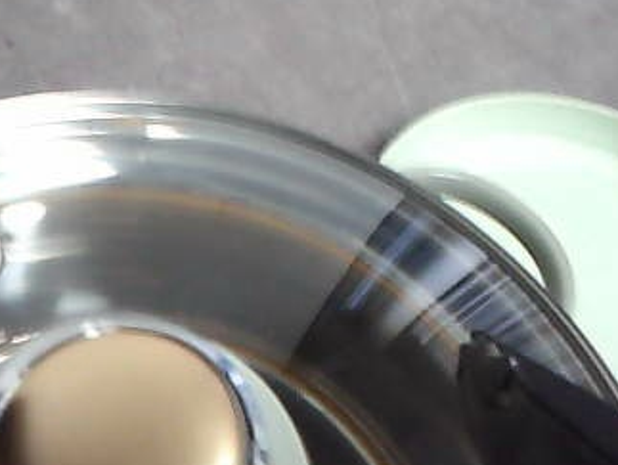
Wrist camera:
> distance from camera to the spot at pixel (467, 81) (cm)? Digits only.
48.1
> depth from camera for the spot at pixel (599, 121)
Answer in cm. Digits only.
45.6
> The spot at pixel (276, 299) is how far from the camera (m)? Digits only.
0.249
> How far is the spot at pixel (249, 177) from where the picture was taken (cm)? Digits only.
24.2
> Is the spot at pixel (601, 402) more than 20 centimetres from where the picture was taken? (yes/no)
no
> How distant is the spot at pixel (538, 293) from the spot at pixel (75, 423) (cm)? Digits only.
14.0
